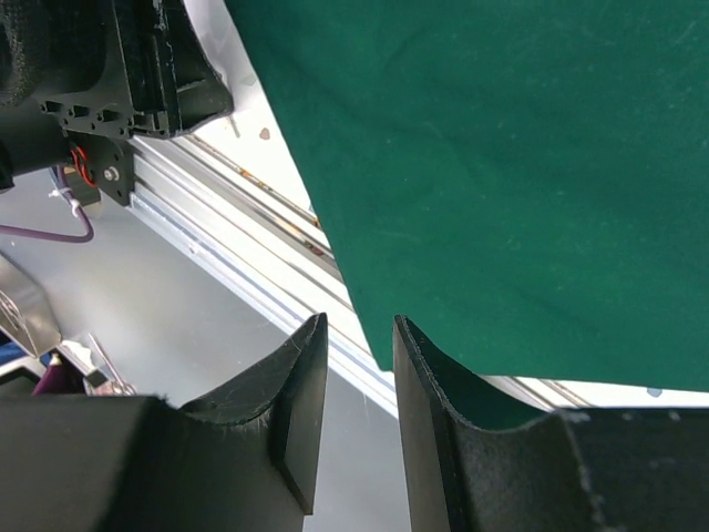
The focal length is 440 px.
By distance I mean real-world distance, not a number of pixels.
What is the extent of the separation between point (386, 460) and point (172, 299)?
0.925 feet

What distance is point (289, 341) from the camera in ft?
0.382

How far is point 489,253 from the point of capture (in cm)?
24.5

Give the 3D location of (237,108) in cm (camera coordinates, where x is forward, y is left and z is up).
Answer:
(30.0, 8.7, 11.4)

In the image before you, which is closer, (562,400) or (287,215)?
(562,400)

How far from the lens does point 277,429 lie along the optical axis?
0.067 metres

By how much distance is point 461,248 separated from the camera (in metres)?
0.253

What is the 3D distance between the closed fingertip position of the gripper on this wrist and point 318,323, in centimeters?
1.9

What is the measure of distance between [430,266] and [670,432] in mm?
240

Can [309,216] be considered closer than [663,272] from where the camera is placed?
No

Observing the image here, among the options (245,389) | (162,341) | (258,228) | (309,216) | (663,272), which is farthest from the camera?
(162,341)

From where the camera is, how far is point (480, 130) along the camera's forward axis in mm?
216

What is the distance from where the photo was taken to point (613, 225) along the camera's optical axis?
0.665 feet

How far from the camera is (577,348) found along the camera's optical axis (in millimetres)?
242

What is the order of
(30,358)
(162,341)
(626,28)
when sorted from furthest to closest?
1. (30,358)
2. (162,341)
3. (626,28)

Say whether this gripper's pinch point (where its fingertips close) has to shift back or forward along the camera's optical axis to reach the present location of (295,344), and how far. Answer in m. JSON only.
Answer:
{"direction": "back", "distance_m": 0.036}

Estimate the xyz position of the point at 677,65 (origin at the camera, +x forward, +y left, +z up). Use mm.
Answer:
(164, -120, 79)

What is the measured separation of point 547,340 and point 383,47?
0.604 ft

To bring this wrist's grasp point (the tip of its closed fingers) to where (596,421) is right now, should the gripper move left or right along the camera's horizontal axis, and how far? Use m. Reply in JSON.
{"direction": "right", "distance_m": 0.019}

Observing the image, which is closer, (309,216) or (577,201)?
(577,201)

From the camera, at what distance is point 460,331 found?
0.282m

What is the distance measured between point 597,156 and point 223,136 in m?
0.249

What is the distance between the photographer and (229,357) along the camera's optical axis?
0.463 m

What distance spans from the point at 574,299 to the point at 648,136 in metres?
0.087

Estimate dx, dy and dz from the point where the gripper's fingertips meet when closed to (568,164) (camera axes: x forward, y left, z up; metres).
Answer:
(0.051, -0.097, 0.068)

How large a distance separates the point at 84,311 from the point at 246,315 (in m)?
0.391

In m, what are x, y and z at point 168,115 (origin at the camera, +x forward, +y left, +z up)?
(0.222, 0.100, 0.081)
